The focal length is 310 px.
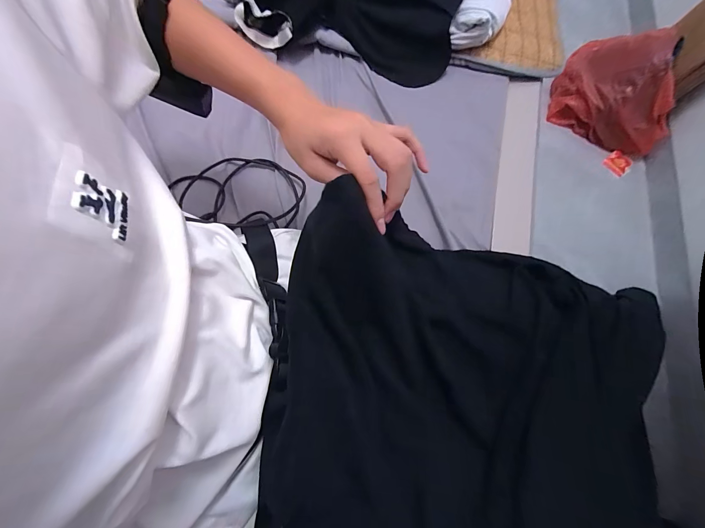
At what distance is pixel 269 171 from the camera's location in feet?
1.712

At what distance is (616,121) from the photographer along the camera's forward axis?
1034mm

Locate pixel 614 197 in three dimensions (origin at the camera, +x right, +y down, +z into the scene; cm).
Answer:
(88.5, -22.7, 105.8)

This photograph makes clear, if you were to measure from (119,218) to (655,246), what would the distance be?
1.429 m

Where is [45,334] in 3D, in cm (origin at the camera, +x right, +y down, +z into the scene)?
(-14.0, 3.2, 14.3)

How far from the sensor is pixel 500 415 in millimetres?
345

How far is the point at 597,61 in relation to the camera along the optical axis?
39.93 inches

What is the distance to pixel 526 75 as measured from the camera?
57.1 centimetres

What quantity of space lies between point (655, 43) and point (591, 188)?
0.427 m

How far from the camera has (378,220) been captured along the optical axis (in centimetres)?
26.9

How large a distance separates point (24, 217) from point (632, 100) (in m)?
1.413

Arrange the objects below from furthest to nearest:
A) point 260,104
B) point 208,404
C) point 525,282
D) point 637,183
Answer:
point 637,183 > point 525,282 > point 260,104 > point 208,404

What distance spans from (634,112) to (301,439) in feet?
4.381

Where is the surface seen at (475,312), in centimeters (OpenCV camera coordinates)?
(13.5, 5.3, 34.4)

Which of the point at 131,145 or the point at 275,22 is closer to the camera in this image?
the point at 131,145

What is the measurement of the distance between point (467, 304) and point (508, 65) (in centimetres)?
47.1

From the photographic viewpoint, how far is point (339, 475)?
308mm

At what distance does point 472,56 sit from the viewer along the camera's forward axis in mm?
556

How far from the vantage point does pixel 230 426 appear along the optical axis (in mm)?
251

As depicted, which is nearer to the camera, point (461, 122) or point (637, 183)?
point (461, 122)

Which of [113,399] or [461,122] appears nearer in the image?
[113,399]

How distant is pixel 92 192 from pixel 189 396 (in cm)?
14.9

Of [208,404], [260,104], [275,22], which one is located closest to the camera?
[208,404]
